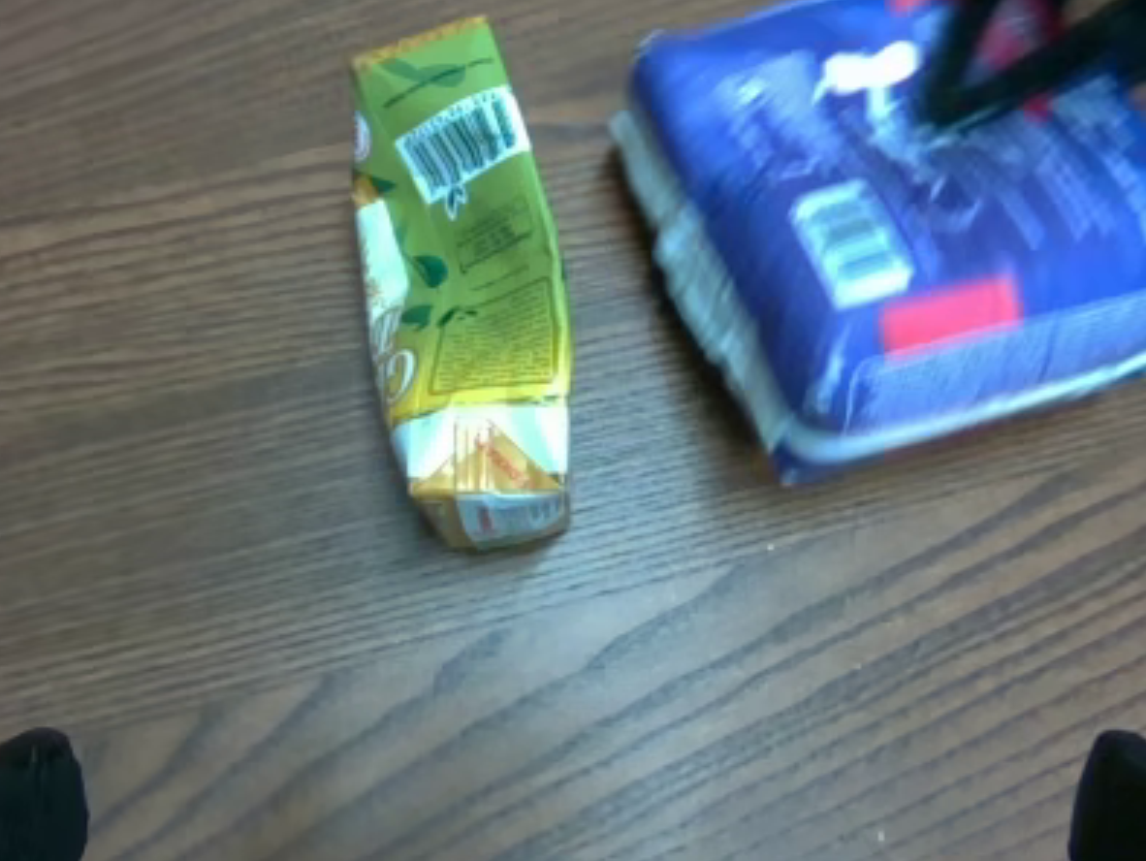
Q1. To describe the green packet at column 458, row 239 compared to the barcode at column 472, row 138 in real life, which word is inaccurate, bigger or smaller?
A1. Smaller

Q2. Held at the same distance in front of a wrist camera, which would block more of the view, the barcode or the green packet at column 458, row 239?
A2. The green packet

